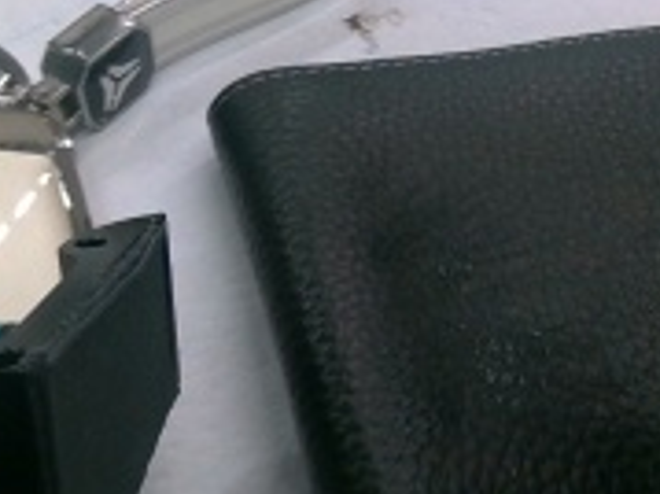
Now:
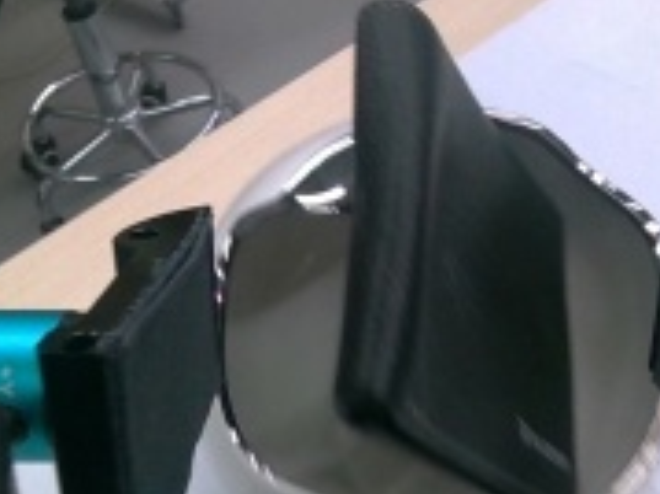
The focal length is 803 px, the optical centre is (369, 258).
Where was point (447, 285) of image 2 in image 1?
moved
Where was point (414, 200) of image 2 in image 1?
moved
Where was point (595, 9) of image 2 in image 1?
out of view
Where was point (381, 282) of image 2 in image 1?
moved
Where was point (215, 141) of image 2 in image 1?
out of view
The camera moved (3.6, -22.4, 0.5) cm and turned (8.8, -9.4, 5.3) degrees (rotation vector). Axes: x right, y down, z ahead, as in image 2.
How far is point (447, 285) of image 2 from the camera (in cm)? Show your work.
Match in image 1: it moved, so can't triangulate
Depth ≈ 16.8 cm
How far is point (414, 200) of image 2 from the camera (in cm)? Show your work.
Match in image 1: it moved, so can't triangulate
Depth ≈ 16.4 cm
